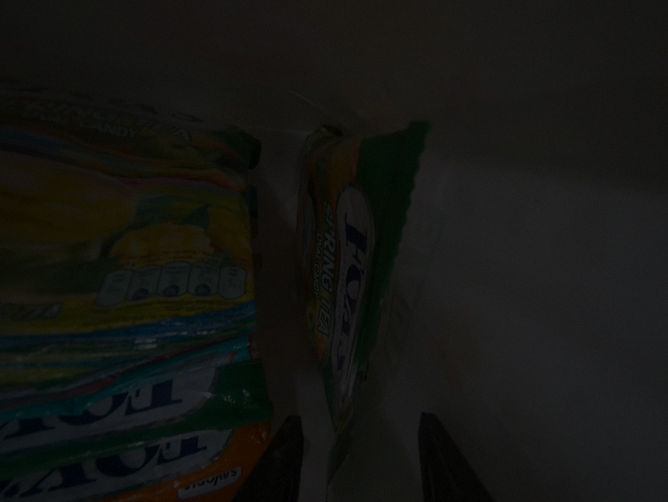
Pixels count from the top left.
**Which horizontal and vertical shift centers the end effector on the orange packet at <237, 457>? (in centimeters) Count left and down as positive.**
(5.3, 3.8)

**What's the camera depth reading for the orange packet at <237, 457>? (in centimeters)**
12.5

